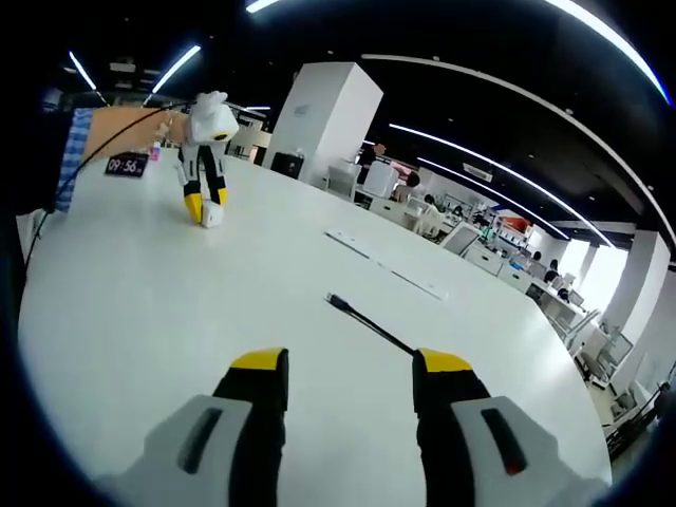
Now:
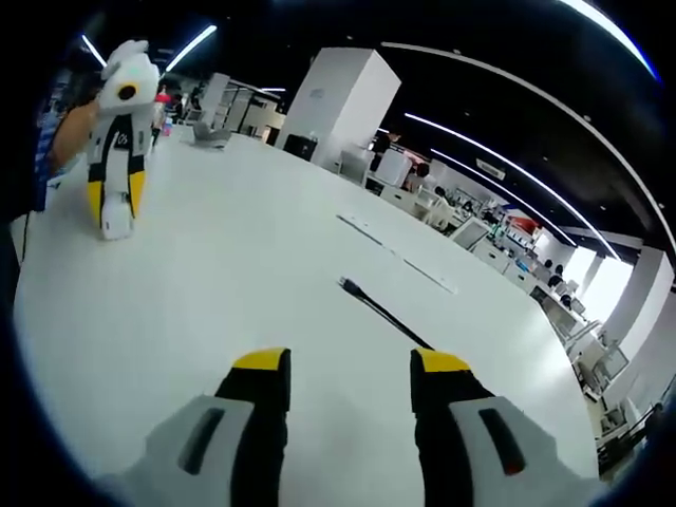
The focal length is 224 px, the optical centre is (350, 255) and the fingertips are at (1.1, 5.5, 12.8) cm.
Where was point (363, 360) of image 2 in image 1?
[354, 371]
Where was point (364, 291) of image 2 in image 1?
[351, 305]
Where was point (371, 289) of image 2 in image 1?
[357, 303]
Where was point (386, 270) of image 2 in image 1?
[373, 283]
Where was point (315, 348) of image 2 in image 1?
[307, 360]
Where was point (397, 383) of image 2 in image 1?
[389, 392]
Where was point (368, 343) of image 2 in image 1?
[357, 355]
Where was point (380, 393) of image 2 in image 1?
[373, 402]
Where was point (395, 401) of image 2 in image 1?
[389, 409]
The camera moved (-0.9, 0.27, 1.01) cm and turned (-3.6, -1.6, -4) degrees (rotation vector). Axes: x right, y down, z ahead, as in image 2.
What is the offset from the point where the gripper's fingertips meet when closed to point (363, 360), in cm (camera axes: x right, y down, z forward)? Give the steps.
In image 1: (354, 371)
Lens distortion: too large to triangulate
Estimated depth ≈ 17.0 cm
Right of the camera ≈ 1.1 cm
Down from the camera ≈ 8.8 cm
From the fingertips = (right, down, depth) - fingertips = (1.1, 8.8, 17.0) - (1.1, 5.5, 12.8) = (0.0, 3.3, 4.2) cm
Between the fingers? no
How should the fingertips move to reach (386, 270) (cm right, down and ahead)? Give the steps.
In image 1: (373, 283)
Lens distortion: small
With the camera's turn undone = (373, 283) rotated by (3.6, 1.6, 4) degrees = (378, 271)
Parallax in x = 378 - 386 = -8 px, too small to triangulate
Estimated depth ≈ 34.8 cm
Right of the camera ≈ 5.6 cm
Down from the camera ≈ 2.5 cm
From the fingertips = (right, down, depth) - fingertips = (5.6, 2.5, 34.8) - (1.1, 5.5, 12.8) = (4.5, -3.0, 22.0) cm
Between the fingers? no
